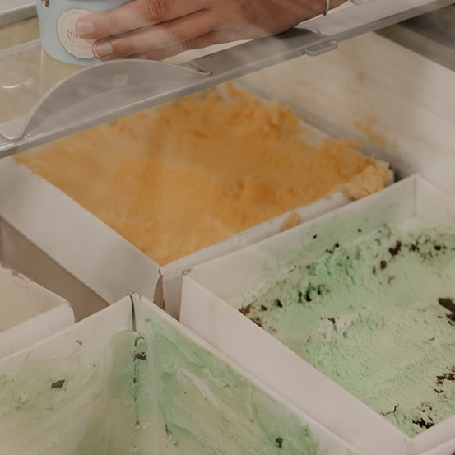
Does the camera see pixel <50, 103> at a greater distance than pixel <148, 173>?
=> no
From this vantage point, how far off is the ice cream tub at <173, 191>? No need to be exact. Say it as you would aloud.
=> one hundred twenty-eight centimetres
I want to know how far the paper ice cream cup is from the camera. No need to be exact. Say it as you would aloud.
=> one hundred fifteen centimetres
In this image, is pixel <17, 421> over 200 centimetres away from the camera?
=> no
